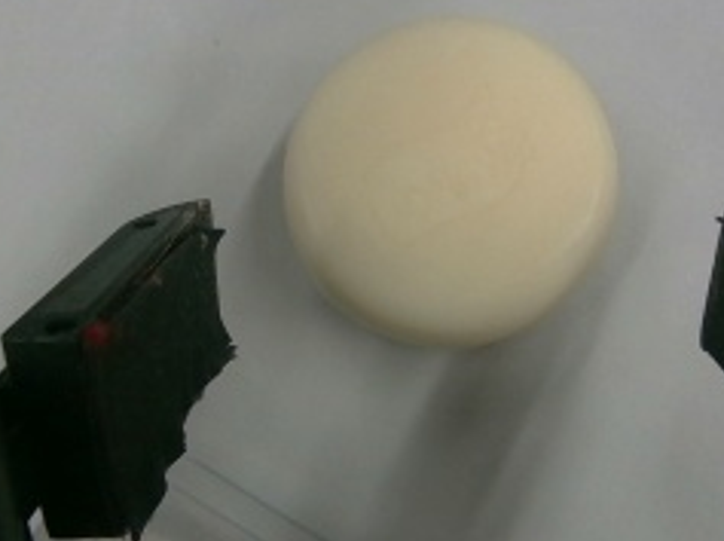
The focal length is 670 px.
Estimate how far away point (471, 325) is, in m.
0.12
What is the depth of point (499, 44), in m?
0.13
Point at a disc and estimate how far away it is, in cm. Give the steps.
Position in the image: (450, 181)
Edge pixels: (335, 295), (567, 63)
Size in the image = sqrt((567 - 335)^2 + (295 - 63)^2) = 328 px
Real size: about 6.3 cm
Depth = focal length * real size / size in the image = 670 * 6.3 / 328 = 12.9 cm
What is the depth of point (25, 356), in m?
0.07
